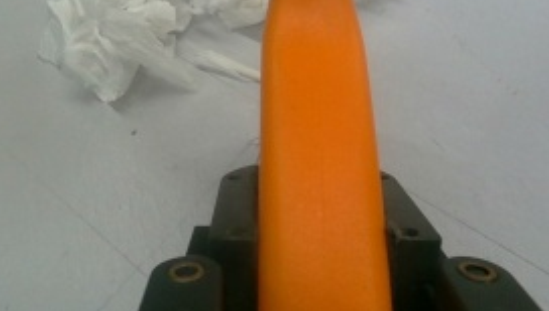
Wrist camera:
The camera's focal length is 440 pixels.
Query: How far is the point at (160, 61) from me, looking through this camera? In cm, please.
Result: 20.8 centimetres
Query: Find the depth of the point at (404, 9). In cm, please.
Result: 23.4 centimetres
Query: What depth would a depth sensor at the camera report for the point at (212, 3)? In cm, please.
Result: 22.7 centimetres
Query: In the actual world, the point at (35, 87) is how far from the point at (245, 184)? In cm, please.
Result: 18.2 centimetres
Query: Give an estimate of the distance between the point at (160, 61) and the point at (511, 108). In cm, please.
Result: 16.1 centimetres
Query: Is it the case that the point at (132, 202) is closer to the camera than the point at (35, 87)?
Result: yes
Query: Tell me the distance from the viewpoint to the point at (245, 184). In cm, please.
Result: 9.8 centimetres
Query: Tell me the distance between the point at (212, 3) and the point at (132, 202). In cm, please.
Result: 11.0 centimetres
